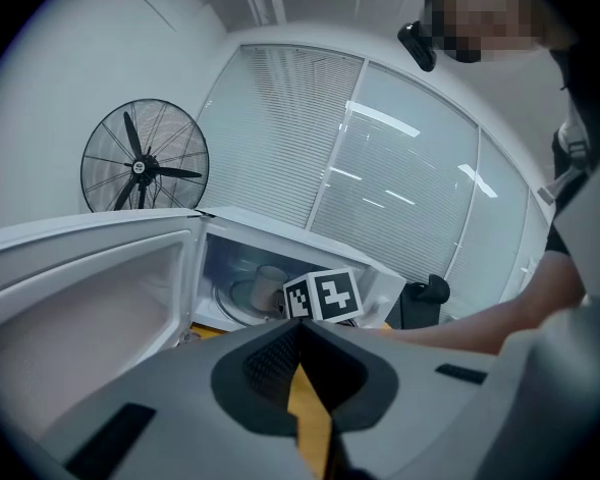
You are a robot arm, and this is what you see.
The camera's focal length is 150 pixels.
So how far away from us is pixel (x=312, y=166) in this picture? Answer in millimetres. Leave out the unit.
884
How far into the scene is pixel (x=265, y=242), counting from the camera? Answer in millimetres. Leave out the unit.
259
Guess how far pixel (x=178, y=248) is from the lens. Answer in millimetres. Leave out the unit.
183
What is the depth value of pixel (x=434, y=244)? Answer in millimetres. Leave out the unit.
876
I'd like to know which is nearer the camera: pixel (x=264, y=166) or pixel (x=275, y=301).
pixel (x=275, y=301)
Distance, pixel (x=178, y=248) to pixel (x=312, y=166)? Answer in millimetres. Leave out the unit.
871
